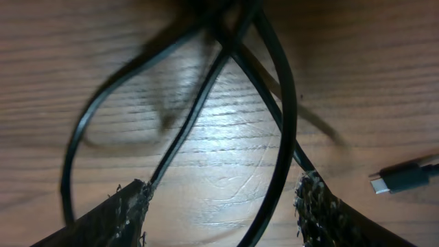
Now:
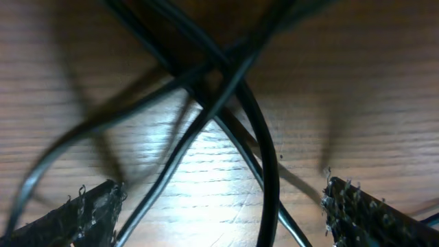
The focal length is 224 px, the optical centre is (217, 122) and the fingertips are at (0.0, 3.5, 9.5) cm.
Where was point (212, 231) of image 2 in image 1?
[239, 174]
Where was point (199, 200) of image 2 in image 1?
[226, 144]
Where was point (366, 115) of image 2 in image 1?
[387, 48]
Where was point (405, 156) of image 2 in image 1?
[430, 92]
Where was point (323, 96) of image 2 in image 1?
[344, 30]
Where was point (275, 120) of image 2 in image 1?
[296, 58]
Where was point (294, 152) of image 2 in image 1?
[314, 91]
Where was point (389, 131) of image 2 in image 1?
[412, 65]
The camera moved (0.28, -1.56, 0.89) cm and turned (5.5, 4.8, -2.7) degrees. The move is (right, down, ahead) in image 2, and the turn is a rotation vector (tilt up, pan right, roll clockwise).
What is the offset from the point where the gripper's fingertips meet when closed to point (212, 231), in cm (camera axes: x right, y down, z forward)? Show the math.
Match in image 1: (239, 174)
Lens distortion: small
Corrected for the turn = (239, 174) rotated by (-5.5, -4.8, 2.7) degrees = (217, 198)
Shift in y = 198 - 231 = -33 px
Pixels from centre = 198 - 122 = 76 px
Depth = (focal length · move down - pixels from centre · move ahead) / shift = (224 · (-1.56) - 76 · 0.89) / (-33) = (-349.44 - 67.64) / (-33) = -417.08 / (-33) = 12.6 cm
Right of the camera = (x - centre x) · depth / focal length = (212 - 217) · 12.6 / 224 = -0.3 cm
Down from the camera = (y - centre y) · depth / focal length = (231 - 122) · 12.6 / 224 = 6.1 cm
From the fingertips = (right, down, depth) - fingertips = (-0.3, 6.1, 12.6) - (0.0, 3.5, 9.5) = (-0.3, 2.6, 3.1) cm
Between the fingers? no
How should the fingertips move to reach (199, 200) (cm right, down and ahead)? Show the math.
Match in image 1: (226, 144)
Lens distortion: small
Corrected for the turn = (226, 144) rotated by (-5.5, -4.8, 2.7) degrees = (206, 166)
Shift in y = 166 - 200 = -34 px
Pixels from centre = 166 - 122 = 44 px
Depth = (focal length · move down - pixels from centre · move ahead) / shift = (224 · (-1.56) - 44 · 0.89) / (-34) = (-349.44 - 39.16) / (-34) = -388.6 / (-34) = 11.4 cm
Right of the camera = (x - centre x) · depth / focal length = (199 - 217) · 11.4 / 224 = -0.9 cm
Down from the camera = (y - centre y) · depth / focal length = (200 - 122) · 11.4 / 224 = 4.0 cm
From the fingertips = (right, down, depth) - fingertips = (-0.9, 4.0, 11.4) - (0.0, 3.5, 9.5) = (-0.9, 0.5, 1.9) cm
Between the fingers? no
